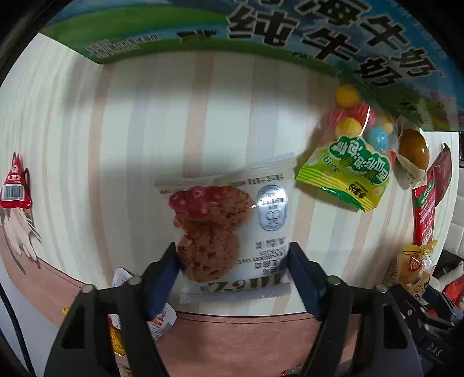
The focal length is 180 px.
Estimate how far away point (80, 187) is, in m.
0.10
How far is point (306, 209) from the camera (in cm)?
11.6
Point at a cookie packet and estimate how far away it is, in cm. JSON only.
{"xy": [232, 233], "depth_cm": 9.1}
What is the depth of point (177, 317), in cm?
13.5
